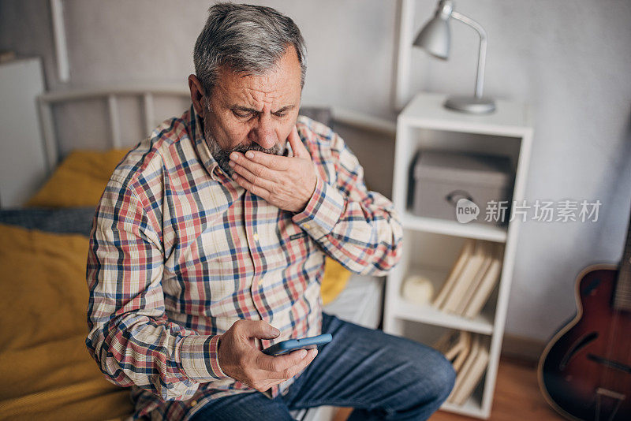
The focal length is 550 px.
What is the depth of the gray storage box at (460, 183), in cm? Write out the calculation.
Endpoints: (411, 187), (512, 187)
Real span ≈ 27.4 cm
Apparent span = 512 − 411 = 101 px
Depth = focal length × real span / apparent span = 550 × 27.4 / 101 = 149.2 cm
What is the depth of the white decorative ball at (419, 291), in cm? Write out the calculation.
Endpoints: (401, 289), (434, 289)
Real span ≈ 10.0 cm
Apparent span = 434 − 401 = 33 px
Depth = focal length × real span / apparent span = 550 × 10.0 / 33 = 166.7 cm
